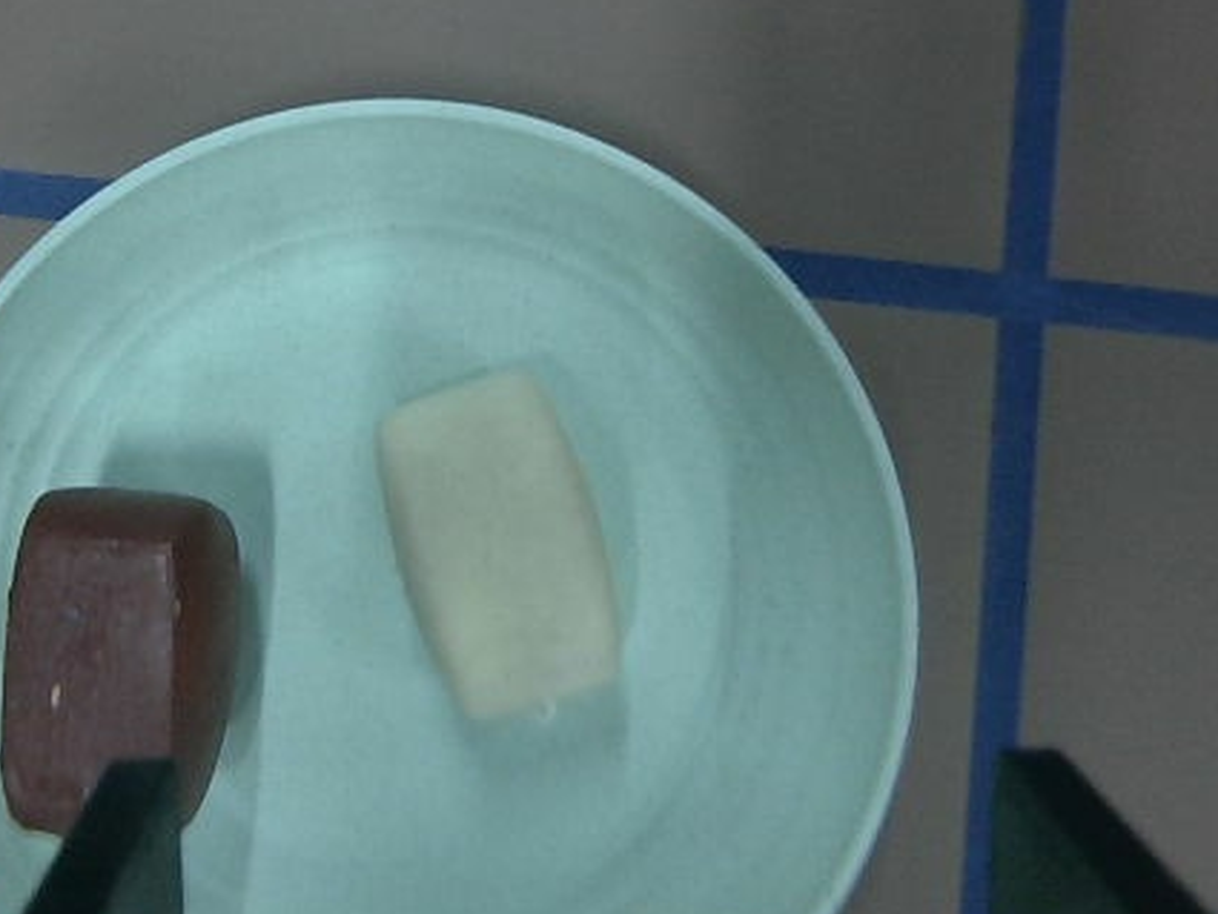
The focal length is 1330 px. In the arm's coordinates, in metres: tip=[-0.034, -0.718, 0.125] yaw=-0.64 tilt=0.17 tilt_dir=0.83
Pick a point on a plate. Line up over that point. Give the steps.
Plate: pixel (313, 265)
Going straight down, the gripper lands at: (528, 639)
Offset right in the picture ≈ -0.043 m
Offset up in the picture ≈ 0.075 m
Picture right, in the arm's axes = (cos(yaw), sin(yaw)) = (cos(-0.64), sin(-0.64)) = (0.802, -0.597)
Picture up, in the arm's axes = (-sin(yaw), cos(yaw)) = (0.597, 0.802)
Move = offset right · picture right + offset up · picture up = -0.043 · (0.802, -0.597) + 0.075 · (0.597, 0.802) = (0.010, 0.086) m
Goal = tip + move = (-0.034, -0.718) + (0.010, 0.086) = (-0.024, -0.632) m
Distance to move = √(0.010² + 0.086²) = 0.087 m
Lined up before moving (within 0.02 m)? 0.087 ≥ 0.02, so no
